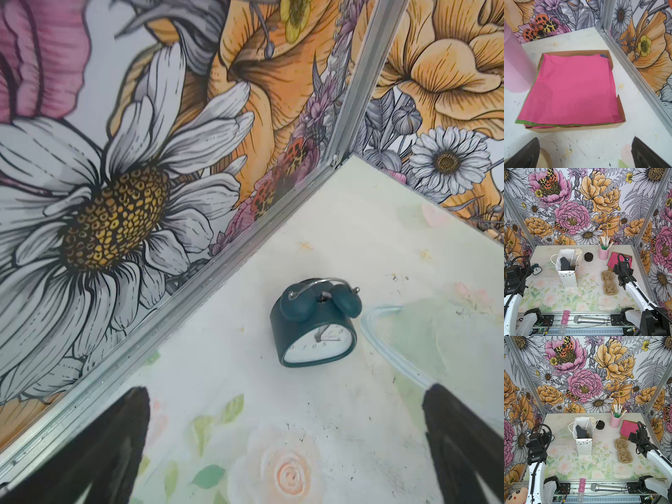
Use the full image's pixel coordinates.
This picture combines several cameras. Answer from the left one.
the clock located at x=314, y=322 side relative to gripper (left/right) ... right
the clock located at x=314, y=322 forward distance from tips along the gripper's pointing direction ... 15.6 centimetres
